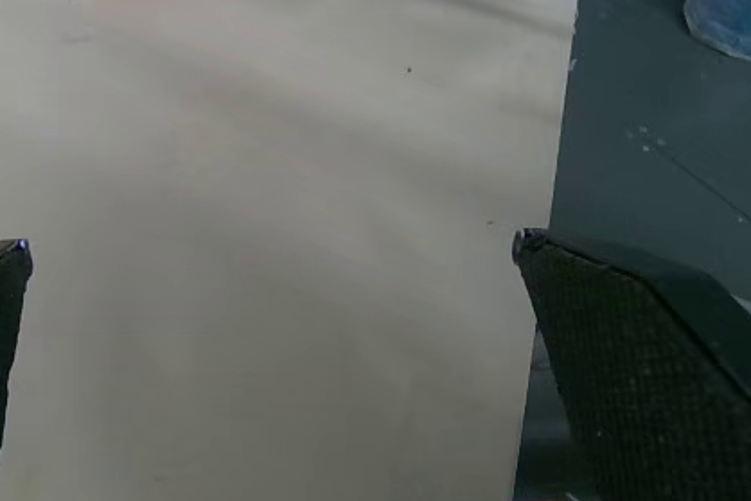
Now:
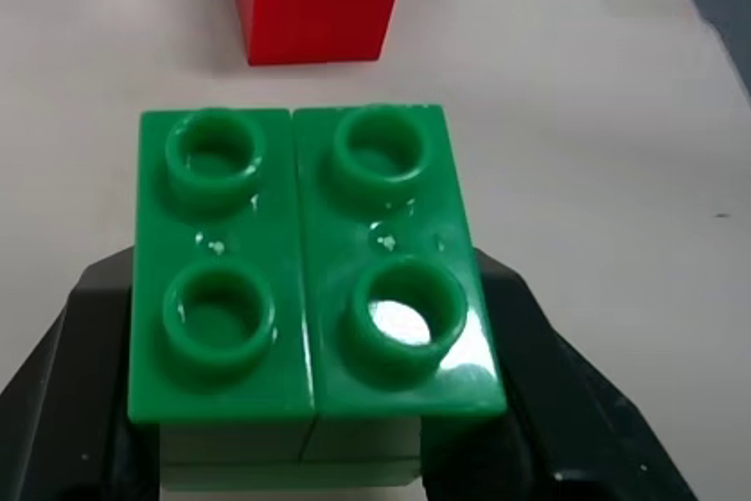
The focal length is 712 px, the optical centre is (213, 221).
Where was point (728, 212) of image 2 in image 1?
[481, 222]
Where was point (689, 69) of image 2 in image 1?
[518, 152]
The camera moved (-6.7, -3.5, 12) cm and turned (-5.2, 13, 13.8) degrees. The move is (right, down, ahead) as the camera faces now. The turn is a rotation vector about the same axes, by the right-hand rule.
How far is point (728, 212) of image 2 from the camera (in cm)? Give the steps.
Same point in image 1: (481, 222)
Lens distortion: too large to triangulate
Depth by eye ≈ 13.1 cm
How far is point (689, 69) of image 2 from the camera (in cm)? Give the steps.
Same point in image 1: (518, 152)
Lens distortion: too large to triangulate
Depth by eye ≈ 15.8 cm
